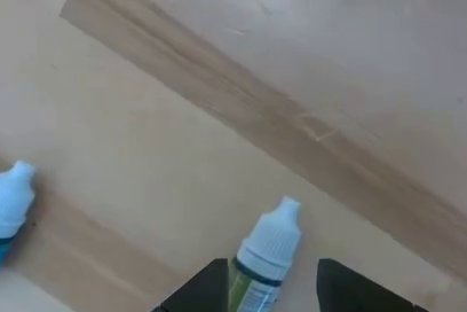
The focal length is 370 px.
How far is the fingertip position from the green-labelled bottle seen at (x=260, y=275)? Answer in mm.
The fingertips are 12 millimetres from the green-labelled bottle seen at (x=260, y=275).
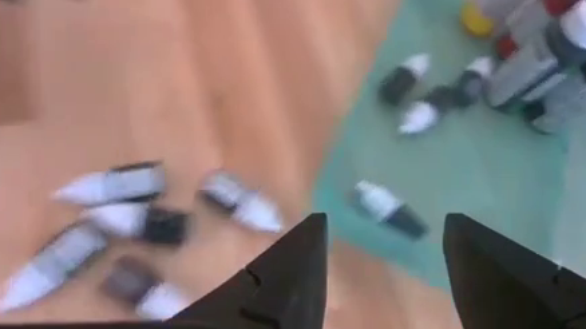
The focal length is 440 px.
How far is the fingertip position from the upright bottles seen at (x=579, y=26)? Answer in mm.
The fingertips are 215 millimetres from the upright bottles seen at (x=579, y=26).
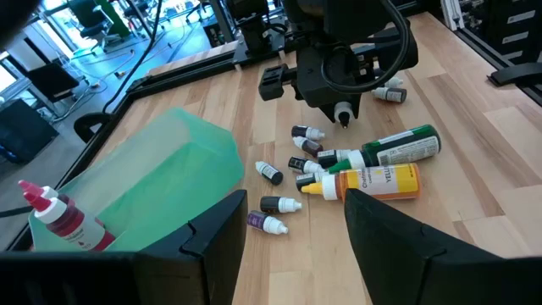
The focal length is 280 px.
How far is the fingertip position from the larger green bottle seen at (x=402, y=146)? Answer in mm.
The fingertips are 225 millimetres from the larger green bottle seen at (x=402, y=146).
